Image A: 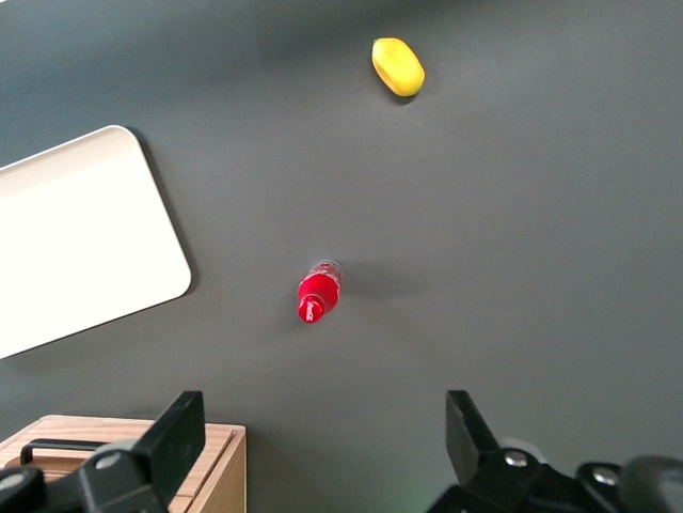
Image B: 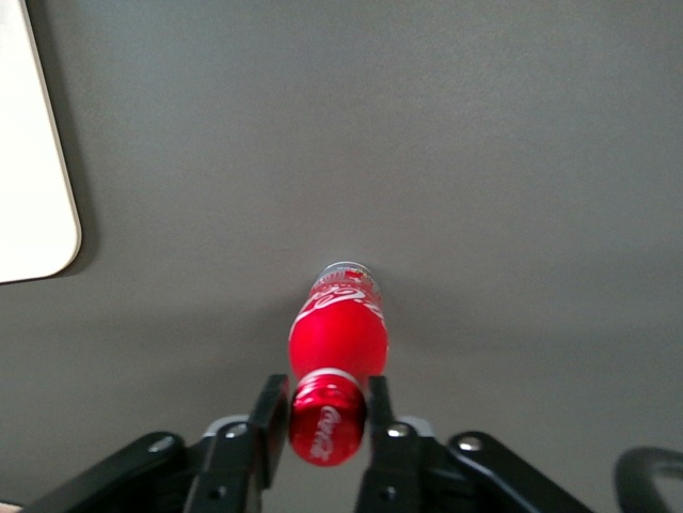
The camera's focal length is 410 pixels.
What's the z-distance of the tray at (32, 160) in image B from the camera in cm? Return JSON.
{"estimate_cm": 29.3}
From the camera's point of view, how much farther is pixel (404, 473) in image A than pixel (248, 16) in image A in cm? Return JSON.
{"estimate_cm": 9.4}
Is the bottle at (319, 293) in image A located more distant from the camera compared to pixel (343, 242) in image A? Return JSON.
{"estimate": false}
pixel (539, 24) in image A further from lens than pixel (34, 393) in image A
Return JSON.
{"estimate": false}
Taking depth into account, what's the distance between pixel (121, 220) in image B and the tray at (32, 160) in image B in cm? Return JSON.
{"estimate_cm": 7.3}
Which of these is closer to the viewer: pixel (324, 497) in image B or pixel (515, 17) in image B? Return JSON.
{"estimate": "pixel (515, 17) in image B"}
